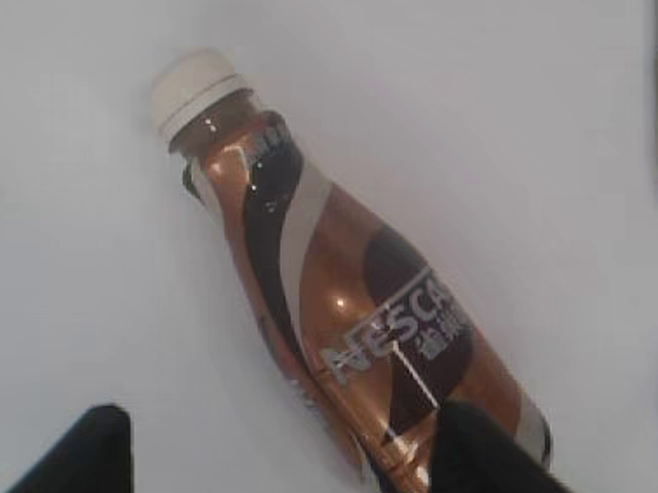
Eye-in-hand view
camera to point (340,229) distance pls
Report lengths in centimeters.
It's roughly 25.3 centimeters from the lens.
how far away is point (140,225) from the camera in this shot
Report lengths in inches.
Its depth is about 11.6 inches.
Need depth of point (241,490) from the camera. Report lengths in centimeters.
That's 29.9 centimeters.
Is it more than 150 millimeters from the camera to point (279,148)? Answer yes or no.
Yes.
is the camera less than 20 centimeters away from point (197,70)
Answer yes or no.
No.
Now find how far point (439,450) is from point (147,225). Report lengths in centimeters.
Roughly 20.1 centimeters in a straight line.
